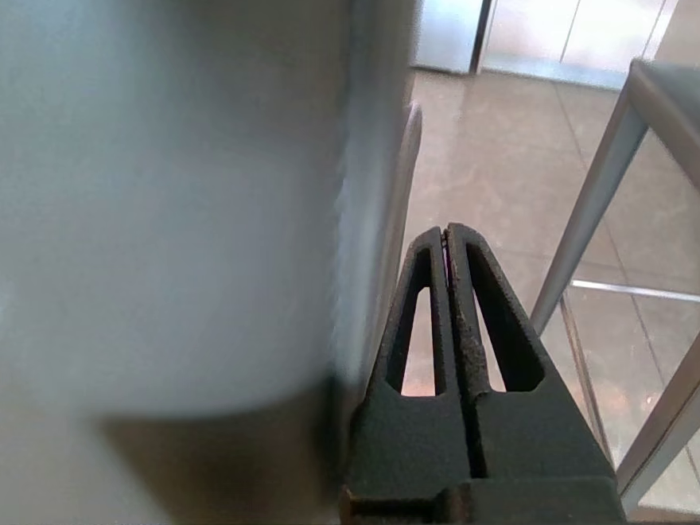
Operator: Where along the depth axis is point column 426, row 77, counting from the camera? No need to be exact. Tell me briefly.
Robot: Depth: 2.1 meters.
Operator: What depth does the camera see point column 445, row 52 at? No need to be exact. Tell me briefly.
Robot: Somewhere near 2.1 meters.
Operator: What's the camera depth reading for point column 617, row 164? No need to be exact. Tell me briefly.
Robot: Point column 617, row 164 sits about 0.7 meters away.
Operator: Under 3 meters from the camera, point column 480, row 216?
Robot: Yes
